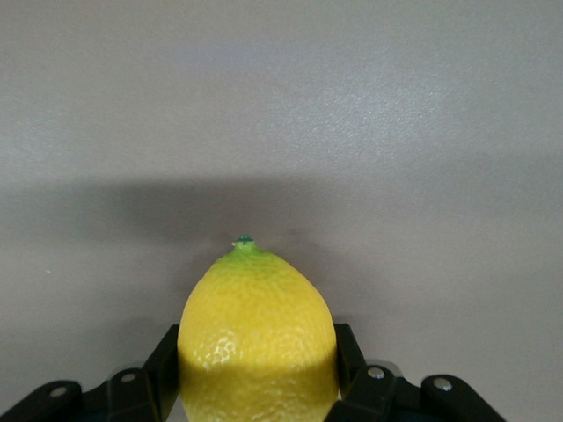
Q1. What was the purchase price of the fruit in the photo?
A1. The photo cannot show its price.

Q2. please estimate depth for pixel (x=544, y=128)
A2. approximately 148 mm

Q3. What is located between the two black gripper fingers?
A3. A yellow lemon is between the two black gripper fingers.

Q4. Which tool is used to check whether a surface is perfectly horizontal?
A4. A spirit level.

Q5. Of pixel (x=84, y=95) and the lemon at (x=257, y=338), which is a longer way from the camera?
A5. pixel (x=84, y=95)

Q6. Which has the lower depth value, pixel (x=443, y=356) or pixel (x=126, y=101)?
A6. pixel (x=126, y=101)

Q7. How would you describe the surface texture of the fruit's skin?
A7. Dimpled and slightly glossy.

